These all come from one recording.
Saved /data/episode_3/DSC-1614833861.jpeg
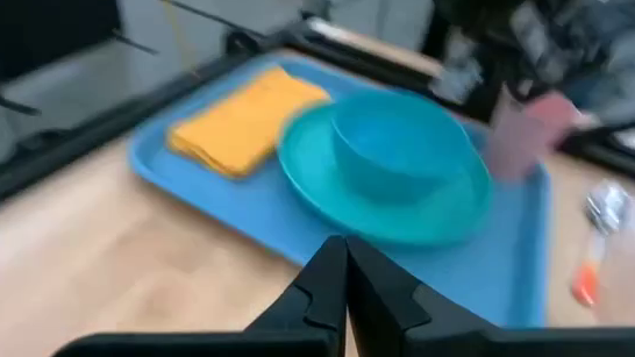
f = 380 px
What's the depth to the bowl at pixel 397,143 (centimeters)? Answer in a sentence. The range from the camera to the bowl at pixel 397,143 is 45.9 centimetres.
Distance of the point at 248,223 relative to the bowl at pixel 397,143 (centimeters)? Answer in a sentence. The real-world distance between the bowl at pixel 397,143 and the point at 248,223 is approximately 21.0 centimetres.
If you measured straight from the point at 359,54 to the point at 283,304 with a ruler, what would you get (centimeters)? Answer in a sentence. The point at 359,54 and the point at 283,304 sit about 68.4 centimetres from each other.
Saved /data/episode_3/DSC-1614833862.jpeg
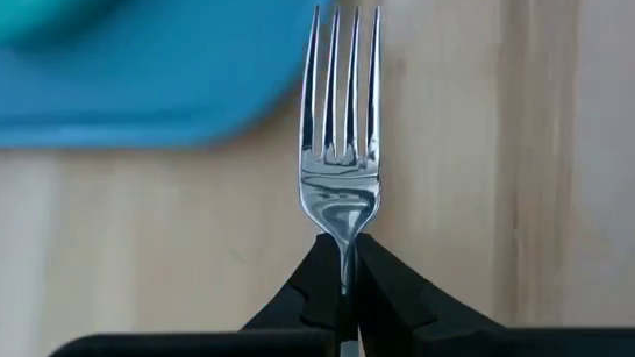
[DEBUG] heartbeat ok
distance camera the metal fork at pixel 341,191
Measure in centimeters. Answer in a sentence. Looking through the camera, the metal fork at pixel 341,191 is about 11.1 centimetres away.
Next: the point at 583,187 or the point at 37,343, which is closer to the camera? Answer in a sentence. Between the point at 37,343 and the point at 583,187, the nearer to the camera turns out to be the point at 583,187.
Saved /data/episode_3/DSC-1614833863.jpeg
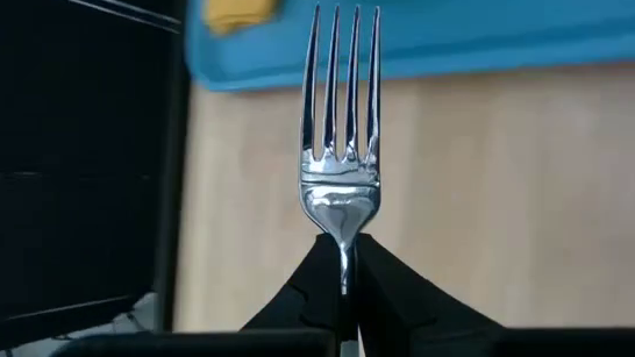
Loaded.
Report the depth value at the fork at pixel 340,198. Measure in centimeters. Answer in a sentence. From where the picture was taken, the fork at pixel 340,198 is about 10.5 centimetres away.
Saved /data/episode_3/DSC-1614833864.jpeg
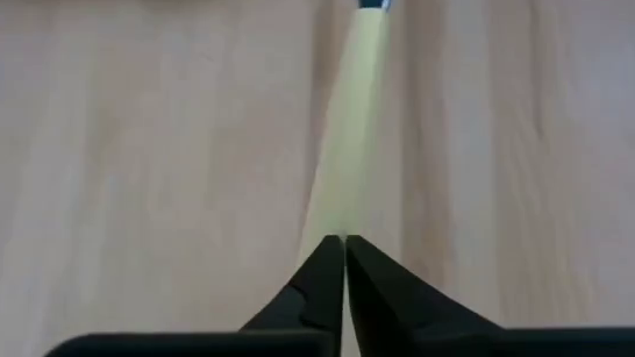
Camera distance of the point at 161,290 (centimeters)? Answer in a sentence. In camera coordinates, the point at 161,290 has a depth of 16.7 centimetres.
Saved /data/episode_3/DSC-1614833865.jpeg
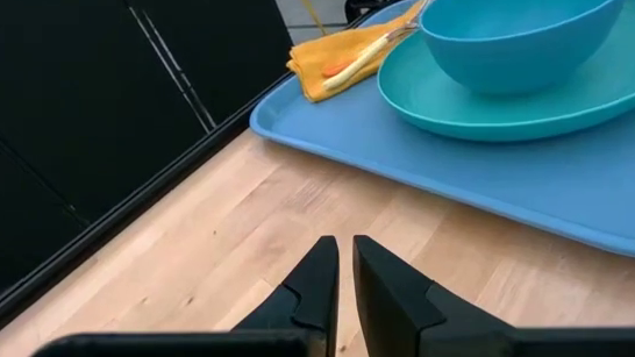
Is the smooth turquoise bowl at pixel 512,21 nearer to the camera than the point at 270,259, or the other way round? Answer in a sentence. Looking at the point at 270,259 and the smooth turquoise bowl at pixel 512,21, what sits nearer the lens is the point at 270,259.
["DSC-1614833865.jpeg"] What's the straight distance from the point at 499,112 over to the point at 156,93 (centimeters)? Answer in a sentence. As the crow flies, the point at 499,112 to the point at 156,93 is 203.7 centimetres.
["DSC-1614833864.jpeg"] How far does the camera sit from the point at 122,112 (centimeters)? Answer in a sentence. In camera coordinates, the point at 122,112 has a depth of 18.4 centimetres.
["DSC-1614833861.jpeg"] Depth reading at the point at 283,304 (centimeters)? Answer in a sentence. The image puts the point at 283,304 at a depth of 6.7 centimetres.
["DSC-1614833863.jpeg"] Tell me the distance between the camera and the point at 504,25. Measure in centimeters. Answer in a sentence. Measured from the camera, the point at 504,25 is 20.1 centimetres away.
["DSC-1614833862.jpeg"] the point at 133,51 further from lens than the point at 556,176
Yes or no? yes
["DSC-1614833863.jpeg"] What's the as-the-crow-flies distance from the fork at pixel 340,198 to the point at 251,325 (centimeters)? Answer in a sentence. From the fork at pixel 340,198 to the point at 251,325 it is 5.1 centimetres.
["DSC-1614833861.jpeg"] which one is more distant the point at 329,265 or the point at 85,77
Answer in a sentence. Of the point at 329,265 and the point at 85,77, the camera is farther from the point at 85,77.
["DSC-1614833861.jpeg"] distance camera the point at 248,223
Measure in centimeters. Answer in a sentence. From the lens, the point at 248,223 is about 35.5 centimetres away.
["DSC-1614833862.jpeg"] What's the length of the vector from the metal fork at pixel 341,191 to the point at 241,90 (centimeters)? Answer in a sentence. The actual distance between the metal fork at pixel 341,191 and the point at 241,90 is close to 8.4 centimetres.
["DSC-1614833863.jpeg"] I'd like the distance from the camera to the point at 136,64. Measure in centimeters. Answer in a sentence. Seen from the camera, the point at 136,64 lies at a depth of 188.0 centimetres.
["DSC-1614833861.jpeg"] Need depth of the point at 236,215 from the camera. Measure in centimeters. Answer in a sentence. The distance between the lens and the point at 236,215 is 37.7 centimetres.
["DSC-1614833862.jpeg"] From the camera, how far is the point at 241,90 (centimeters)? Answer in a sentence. From the lens, the point at 241,90 is about 16.9 centimetres away.
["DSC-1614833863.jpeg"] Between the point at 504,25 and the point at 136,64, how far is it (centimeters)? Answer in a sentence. In the real scene, the point at 136,64 and the point at 504,25 are separated by 202.7 centimetres, point to point.
